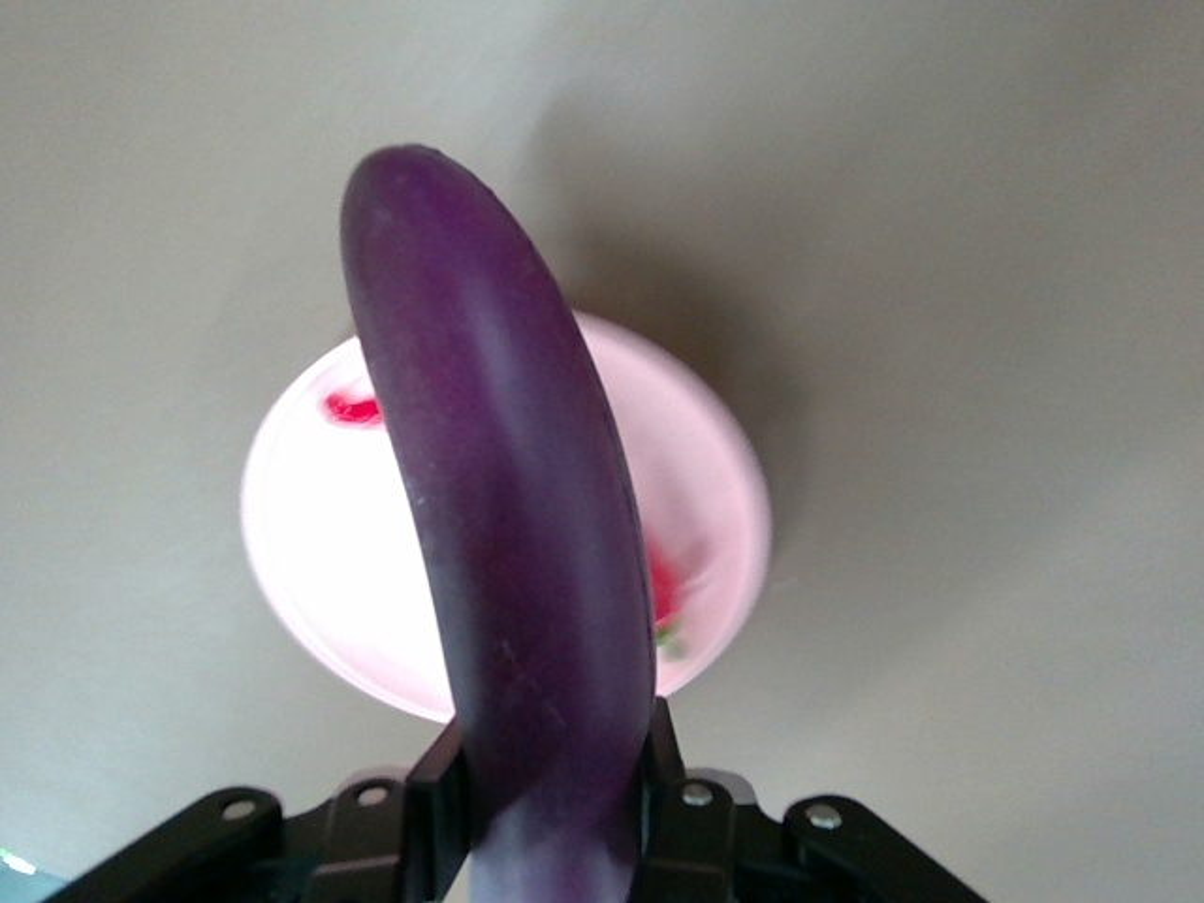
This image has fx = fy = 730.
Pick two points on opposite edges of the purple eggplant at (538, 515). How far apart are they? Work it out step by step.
True size ~ 3.8 cm
Edges: (421, 541), (632, 496)
Size in pixels = sqrt((632 - 421)**2 + (541 - 496)**2) = 216 px
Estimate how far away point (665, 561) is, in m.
0.305
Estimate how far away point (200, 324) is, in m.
0.269
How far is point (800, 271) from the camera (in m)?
0.256
